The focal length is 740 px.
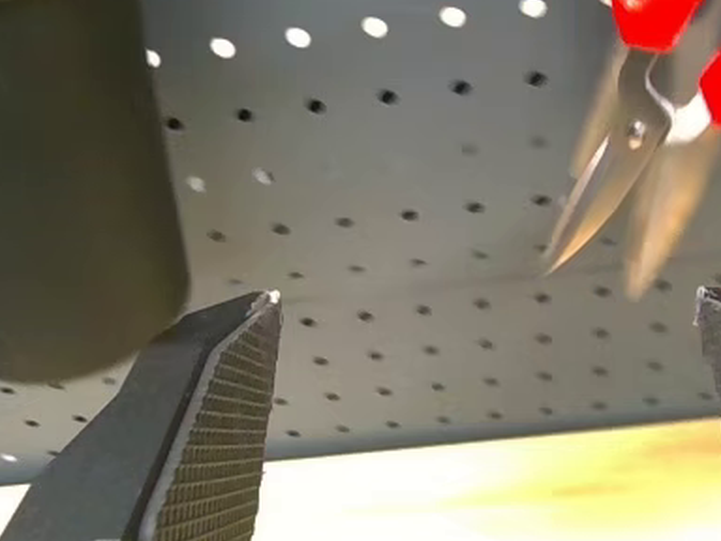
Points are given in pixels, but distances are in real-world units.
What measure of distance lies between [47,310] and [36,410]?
0.622ft

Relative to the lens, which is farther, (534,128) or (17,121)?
(534,128)

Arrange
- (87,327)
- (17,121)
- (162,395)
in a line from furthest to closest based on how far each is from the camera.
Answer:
(87,327) → (17,121) → (162,395)

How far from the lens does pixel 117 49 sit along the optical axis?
0.155 meters

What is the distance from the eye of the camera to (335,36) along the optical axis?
0.700 feet

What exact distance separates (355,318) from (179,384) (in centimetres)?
22.1

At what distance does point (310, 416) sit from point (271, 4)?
0.192m

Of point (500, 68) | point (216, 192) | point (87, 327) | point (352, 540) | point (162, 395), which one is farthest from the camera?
point (352, 540)

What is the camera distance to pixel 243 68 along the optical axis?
0.223 m

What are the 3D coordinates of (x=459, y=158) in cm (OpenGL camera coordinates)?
(3.2, 3.7, -23.9)

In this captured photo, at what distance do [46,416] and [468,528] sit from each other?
196 mm

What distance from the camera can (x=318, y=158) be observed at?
0.800 ft

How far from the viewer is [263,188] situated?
0.254m

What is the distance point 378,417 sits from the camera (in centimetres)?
33.7

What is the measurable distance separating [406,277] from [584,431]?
12.5 cm

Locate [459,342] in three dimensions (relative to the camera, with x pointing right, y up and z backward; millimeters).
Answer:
(41, -29, -302)

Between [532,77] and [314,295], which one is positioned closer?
[532,77]

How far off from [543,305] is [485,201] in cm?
5.8

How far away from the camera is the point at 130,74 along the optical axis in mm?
161

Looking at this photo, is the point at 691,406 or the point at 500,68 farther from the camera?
the point at 691,406

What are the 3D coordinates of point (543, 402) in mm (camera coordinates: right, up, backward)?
(81, -59, -325)

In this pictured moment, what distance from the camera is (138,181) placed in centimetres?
17.7

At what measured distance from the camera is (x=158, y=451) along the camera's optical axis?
0.222 ft
